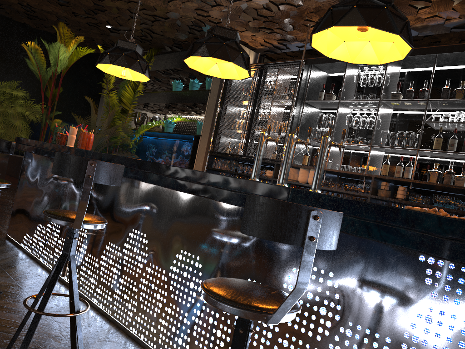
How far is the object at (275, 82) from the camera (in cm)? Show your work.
Opposite edges: (278, 74), (273, 90)
Physical size ≈ 27.2 cm
Size in pixels = √((278 − 273)² + (90 − 74)²) = 17 px
Focal length ≈ 400 px
Distance = focal length × physical size / size in pixels = 400 × 27.2 / 17 = 640.0 cm
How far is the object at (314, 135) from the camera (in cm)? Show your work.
Opposite edges: (315, 127), (313, 142)
Physical size ≈ 20.8 cm
Size in pixels = √((315 − 313)² + (142 − 127)²) = 15 px
Distance = focal length × physical size / size in pixels = 400 × 20.8 / 15 = 554.7 cm
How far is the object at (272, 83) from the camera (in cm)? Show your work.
Opposite edges: (274, 77), (270, 90)
Physical size ≈ 21.1 cm
Size in pixels = √((274 − 270)² + (90 − 77)²) = 14 px
Distance = focal length × physical size / size in pixels = 400 × 21.1 / 14 = 602.9 cm
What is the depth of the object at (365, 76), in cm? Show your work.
Opposite edges: (367, 66), (363, 87)
Physical size ≈ 27.8 cm
Size in pixels = √((367 − 363)² + (87 − 66)²) = 21 px
Distance = focal length × physical size / size in pixels = 400 × 27.8 / 21 = 529.5 cm
